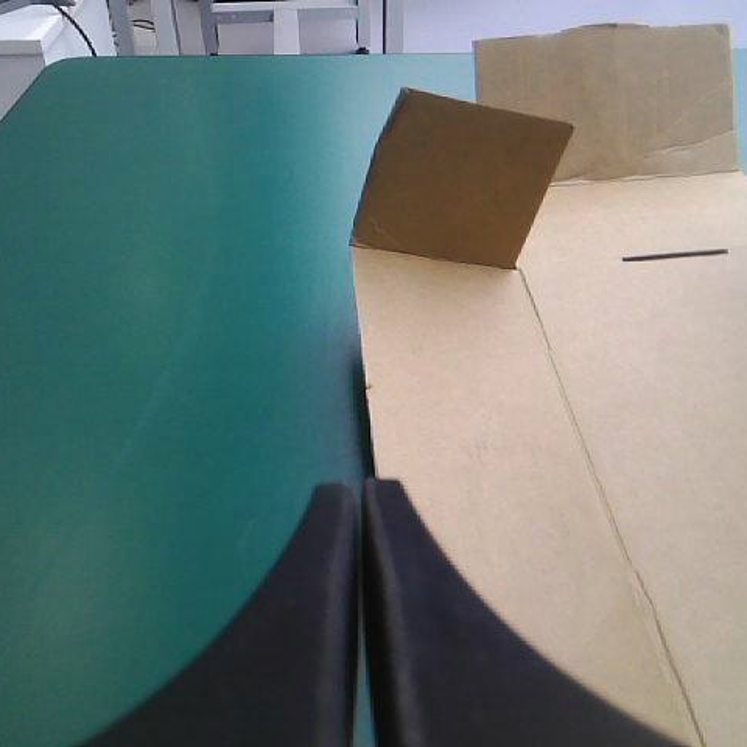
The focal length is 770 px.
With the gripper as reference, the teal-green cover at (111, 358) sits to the left.
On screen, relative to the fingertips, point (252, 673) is lower.
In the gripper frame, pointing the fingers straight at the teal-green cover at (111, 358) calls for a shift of 123 mm to the left and 81 mm down.
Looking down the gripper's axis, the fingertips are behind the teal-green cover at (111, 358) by 269 mm.
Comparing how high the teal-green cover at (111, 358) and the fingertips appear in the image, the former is higher.
